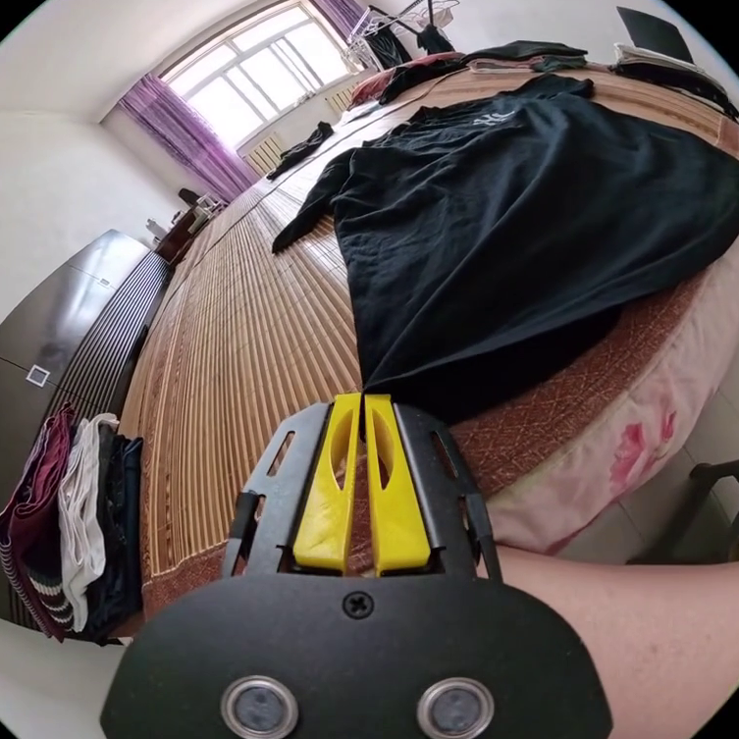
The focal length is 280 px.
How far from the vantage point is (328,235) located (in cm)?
47.9

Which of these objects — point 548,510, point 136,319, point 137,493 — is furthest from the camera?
point 136,319

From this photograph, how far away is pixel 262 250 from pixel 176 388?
396 millimetres

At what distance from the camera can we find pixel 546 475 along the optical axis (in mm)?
152

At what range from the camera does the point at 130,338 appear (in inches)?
49.32

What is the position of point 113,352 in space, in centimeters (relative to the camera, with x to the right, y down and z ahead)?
(-138.0, -12.6, 109.7)

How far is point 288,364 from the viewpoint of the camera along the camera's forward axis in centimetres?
33.6

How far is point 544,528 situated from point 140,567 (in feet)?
1.84

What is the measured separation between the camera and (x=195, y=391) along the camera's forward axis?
1.412ft

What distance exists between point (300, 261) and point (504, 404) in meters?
0.42

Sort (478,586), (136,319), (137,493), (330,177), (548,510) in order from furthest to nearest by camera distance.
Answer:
(136,319)
(330,177)
(137,493)
(548,510)
(478,586)

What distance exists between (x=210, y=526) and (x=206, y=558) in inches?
1.54

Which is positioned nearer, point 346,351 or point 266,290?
point 346,351

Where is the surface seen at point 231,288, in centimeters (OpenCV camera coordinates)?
(-33.7, -20.7, 61.5)

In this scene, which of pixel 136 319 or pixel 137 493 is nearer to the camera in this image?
pixel 137 493

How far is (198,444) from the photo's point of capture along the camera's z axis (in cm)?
34.3

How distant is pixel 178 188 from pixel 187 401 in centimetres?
527.8

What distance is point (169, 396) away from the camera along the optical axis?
49.5 centimetres

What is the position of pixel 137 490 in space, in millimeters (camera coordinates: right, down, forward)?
(-462, 231, 393)

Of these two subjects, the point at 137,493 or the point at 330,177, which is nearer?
the point at 137,493

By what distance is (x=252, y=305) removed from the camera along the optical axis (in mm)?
490

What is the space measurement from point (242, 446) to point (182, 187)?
5.44 metres

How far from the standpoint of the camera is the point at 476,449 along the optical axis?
0.17 metres
